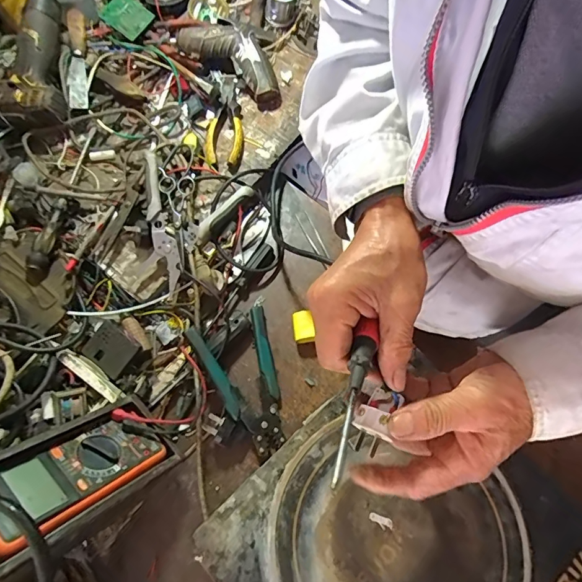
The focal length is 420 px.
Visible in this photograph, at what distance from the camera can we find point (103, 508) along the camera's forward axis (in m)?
0.41

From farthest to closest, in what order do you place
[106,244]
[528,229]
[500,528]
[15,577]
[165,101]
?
[165,101] → [106,244] → [500,528] → [15,577] → [528,229]

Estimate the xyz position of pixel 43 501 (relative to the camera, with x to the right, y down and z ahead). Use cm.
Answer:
(-23.2, 19.6, 40.2)

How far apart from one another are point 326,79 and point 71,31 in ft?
1.57

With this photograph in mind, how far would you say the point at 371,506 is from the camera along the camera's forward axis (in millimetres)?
428

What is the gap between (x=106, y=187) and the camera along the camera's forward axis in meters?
0.62

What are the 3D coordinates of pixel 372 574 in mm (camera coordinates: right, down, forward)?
(78, 273, 409)

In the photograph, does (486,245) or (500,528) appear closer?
(486,245)

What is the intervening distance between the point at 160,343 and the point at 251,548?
0.27m

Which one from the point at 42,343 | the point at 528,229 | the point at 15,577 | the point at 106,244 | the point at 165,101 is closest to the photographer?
the point at 528,229

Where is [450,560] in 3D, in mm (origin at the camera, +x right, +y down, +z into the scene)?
(156, 262, 410)

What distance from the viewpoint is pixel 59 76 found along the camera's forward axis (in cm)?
64.1

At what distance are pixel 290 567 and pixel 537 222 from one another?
1.263 feet

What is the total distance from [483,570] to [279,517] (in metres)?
0.20

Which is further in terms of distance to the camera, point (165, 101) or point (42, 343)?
point (165, 101)

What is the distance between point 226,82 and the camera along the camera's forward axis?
0.65 meters

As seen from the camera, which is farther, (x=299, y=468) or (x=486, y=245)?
(x=299, y=468)

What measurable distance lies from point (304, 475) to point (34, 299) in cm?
41.0

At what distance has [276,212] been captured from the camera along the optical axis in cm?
61.6

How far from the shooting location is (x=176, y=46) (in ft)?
2.19

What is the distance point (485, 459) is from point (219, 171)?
511 mm

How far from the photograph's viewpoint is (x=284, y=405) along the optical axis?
53.9cm

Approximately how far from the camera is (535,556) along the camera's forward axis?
1.332ft
